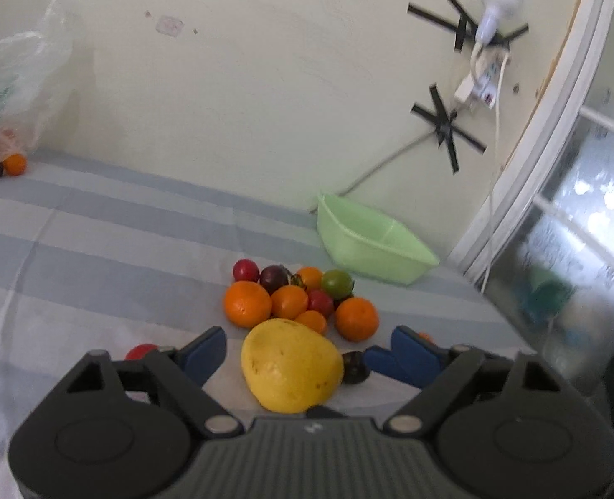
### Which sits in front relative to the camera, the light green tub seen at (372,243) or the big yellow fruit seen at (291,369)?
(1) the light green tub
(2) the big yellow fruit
(2) the big yellow fruit

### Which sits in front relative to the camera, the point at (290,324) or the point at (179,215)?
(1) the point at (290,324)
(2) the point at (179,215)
(1) the point at (290,324)

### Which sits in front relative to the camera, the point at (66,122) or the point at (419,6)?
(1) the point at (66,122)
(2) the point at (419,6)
(1) the point at (66,122)

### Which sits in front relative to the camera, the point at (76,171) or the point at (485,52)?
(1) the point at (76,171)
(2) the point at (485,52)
(1) the point at (76,171)

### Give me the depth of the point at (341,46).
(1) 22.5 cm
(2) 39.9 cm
(2) 39.9 cm

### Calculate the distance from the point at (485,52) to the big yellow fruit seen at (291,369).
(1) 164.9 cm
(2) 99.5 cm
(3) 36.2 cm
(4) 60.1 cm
(4) 60.1 cm

